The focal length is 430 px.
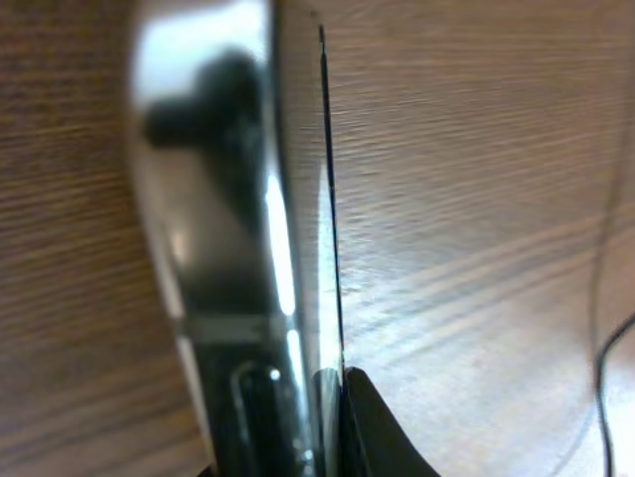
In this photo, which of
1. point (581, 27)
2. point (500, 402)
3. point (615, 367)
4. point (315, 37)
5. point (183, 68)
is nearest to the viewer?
point (183, 68)

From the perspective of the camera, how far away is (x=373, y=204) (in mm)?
130

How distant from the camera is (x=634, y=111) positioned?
0.656 feet

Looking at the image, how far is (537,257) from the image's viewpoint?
18.9 cm

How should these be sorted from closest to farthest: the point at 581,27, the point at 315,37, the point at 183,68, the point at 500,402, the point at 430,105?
1. the point at 183,68
2. the point at 315,37
3. the point at 430,105
4. the point at 581,27
5. the point at 500,402

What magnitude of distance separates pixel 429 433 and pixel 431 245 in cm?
8.9

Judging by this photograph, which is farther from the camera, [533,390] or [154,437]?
[533,390]

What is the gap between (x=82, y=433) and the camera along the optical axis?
103 mm

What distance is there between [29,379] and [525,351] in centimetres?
20.3

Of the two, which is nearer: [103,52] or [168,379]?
[103,52]

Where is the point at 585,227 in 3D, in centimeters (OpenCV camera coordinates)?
(13.2, -0.6, 20.5)

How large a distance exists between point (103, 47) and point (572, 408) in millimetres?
307

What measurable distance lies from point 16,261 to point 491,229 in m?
0.150

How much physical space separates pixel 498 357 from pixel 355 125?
5.37 inches

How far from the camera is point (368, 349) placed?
14.6 centimetres

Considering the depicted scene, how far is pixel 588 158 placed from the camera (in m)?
0.189

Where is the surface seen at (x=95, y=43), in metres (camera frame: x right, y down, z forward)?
(-0.042, -0.037, 0.082)

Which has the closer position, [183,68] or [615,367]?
[183,68]

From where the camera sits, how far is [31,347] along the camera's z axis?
9.2cm

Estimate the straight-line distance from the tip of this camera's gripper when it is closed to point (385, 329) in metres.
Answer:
0.057

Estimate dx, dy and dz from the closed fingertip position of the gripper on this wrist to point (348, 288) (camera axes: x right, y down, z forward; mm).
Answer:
(7, -19, 37)

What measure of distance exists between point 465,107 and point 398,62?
3.2 centimetres

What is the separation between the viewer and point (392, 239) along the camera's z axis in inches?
5.43

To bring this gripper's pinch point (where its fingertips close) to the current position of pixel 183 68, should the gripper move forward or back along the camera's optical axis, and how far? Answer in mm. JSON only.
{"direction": "back", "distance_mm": 20}

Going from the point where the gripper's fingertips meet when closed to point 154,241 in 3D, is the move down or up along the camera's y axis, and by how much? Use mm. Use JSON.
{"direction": "up", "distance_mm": 33}

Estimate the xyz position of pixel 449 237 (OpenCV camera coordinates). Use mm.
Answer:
(47, 0, 153)

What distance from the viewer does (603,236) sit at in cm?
21.9
